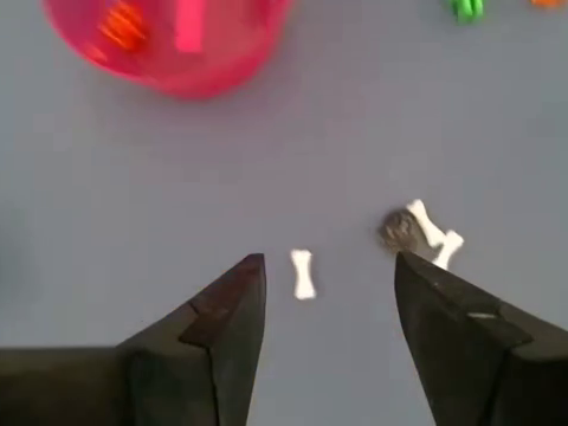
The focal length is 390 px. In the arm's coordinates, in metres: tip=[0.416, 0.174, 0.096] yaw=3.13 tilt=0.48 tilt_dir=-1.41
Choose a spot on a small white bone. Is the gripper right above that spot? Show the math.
Small white bone: at (301, 255)
Going straight down, the gripper lands at: (330, 268)
Error right in the picture ≈ -0.015 m
Error up in the picture ≈ 0.007 m
Picture right, in the arm's axes = (cos(yaw), sin(yaw)) = (cos(3.13), sin(3.13)) = (-1.000, 0.012)
Picture up, in the arm's axes = (-sin(yaw), cos(yaw)) = (-0.012, -1.000)
Move = error right × picture right + error up × picture up = -0.015 × (-1.000, 0.012) + 0.007 × (-0.012, -1.000) = (0.015, -0.007) m
Goal = tip + move = (0.416, 0.174) + (0.015, -0.007) = (0.431, 0.167) m
Distance to move = √(0.015² + (-0.007)²) = 0.017 m
Lined up (within 0.02 m)? 0.017 < 0.02, so yes
